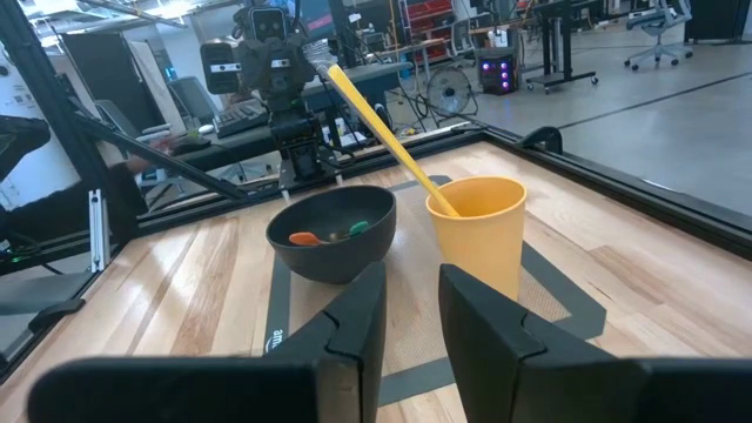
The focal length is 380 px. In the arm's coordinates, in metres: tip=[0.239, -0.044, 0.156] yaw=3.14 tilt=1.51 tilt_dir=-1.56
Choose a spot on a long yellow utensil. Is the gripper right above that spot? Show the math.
Long yellow utensil: at (346, 88)
Spot straight below the gripper: below the picture
Offset right in the picture ≈ -0.018 m
Offset up in the picture ≈ 0.113 m
Picture right, in the arm's axes = (cos(yaw), sin(yaw)) = (cos(3.14), sin(3.14)) = (-1.000, 0.002)
Picture up, in the arm's axes = (-sin(yaw), cos(yaw)) = (-0.002, -1.000)
Move = offset right × picture right + offset up × picture up = -0.018 × (-1.000, 0.002) + 0.113 × (-0.002, -1.000) = (0.018, -0.113) m
Goal = tip + move = (0.239, -0.044) + (0.018, -0.113) = (0.257, -0.157) m
Length of the move = √(0.018² + (-0.113)²) = 0.114 m
Lined up (within 0.02 m)? 0.114 ≥ 0.02, so no
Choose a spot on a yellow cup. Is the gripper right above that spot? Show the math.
Yellow cup: at (478, 236)
Spot straight below the gripper: below the picture
Offset right in the picture ≈ 0.049 m
Offset up in the picture ≈ 0.162 m
Picture right, in the arm's axes = (cos(yaw), sin(yaw)) = (cos(3.14), sin(3.14)) = (-1.000, 0.002)
Picture up, in the arm's axes = (-sin(yaw), cos(yaw)) = (-0.002, -1.000)
Move = offset right × picture right + offset up × picture up = 0.049 × (-1.000, 0.002) + 0.162 × (-0.002, -1.000) = (-0.049, -0.162) m
Goal = tip + move = (0.239, -0.044) + (-0.049, -0.162) = (0.190, -0.206) m
Length of the move = √((-0.049)² + (-0.162)²) = 0.169 m
Lined up (within 0.02 m)? 0.169 ≥ 0.02, so no
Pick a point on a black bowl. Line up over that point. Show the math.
Black bowl: at (330, 263)
Spot straight below the gripper: below the picture
Offset right in the picture ≈ -0.083 m
Offset up in the picture ≈ 0.228 m
Picture right, in the arm's axes = (cos(yaw), sin(yaw)) = (cos(3.14), sin(3.14)) = (-1.000, 0.002)
Picture up, in the arm's axes = (-sin(yaw), cos(yaw)) = (-0.002, -1.000)
Move = offset right × picture right + offset up × picture up = -0.083 × (-1.000, 0.002) + 0.228 × (-0.002, -1.000) = (0.083, -0.228) m
Goal = tip + move = (0.239, -0.044) + (0.083, -0.228) = (0.322, -0.272) m
Length of the move = √(0.083² + (-0.228)²) = 0.243 m
Lined up to begin with (within 0.02 m)? 0.243 ≥ 0.02, so no
